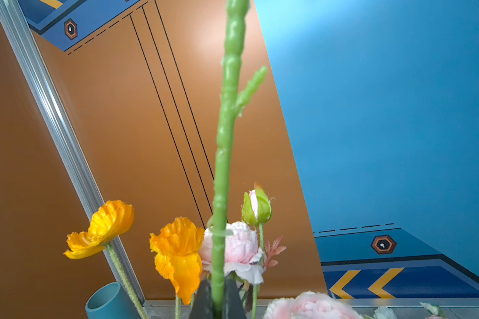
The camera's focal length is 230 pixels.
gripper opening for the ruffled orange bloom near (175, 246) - 0.032 m
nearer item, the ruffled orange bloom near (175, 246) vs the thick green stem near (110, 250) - the ruffled orange bloom
